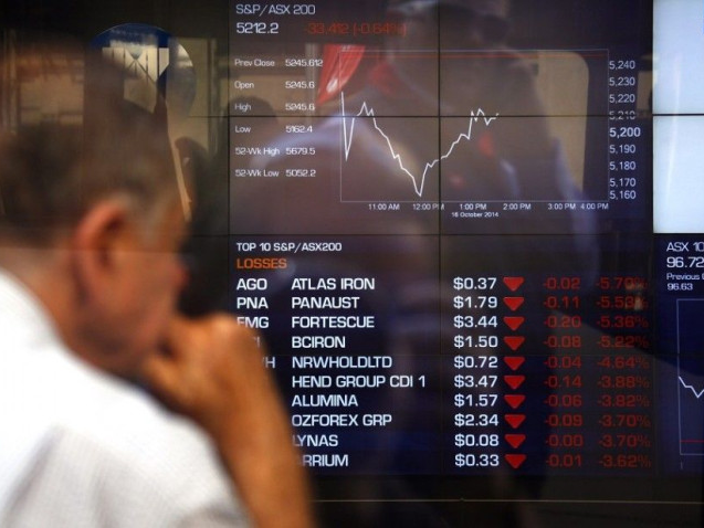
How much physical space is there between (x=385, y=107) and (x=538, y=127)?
1.87 feet

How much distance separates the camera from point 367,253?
3.65 m

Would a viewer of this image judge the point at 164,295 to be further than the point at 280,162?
No

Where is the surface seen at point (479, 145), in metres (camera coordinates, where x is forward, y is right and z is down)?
(3.67, 0.47, -0.44)

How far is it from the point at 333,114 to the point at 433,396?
1.10m

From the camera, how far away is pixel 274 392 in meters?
3.54

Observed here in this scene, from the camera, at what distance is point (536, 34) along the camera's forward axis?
367cm

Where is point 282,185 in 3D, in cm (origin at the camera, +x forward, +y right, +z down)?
(365, -25, -29)

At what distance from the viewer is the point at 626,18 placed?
368cm

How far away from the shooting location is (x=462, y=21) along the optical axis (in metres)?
3.66

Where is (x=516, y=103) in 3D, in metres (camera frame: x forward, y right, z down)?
(3.67, 0.61, -0.59)

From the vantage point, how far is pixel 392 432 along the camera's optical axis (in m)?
3.65

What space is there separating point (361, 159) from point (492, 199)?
0.50 metres

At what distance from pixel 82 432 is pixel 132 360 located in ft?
1.38

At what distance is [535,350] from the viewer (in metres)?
3.68

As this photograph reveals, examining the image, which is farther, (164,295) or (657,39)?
(657,39)

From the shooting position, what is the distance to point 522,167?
3669 mm

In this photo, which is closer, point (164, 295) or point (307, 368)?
point (164, 295)

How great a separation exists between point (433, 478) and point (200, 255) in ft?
3.88

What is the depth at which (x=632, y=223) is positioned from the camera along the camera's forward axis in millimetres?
3681

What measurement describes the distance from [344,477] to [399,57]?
5.10 ft
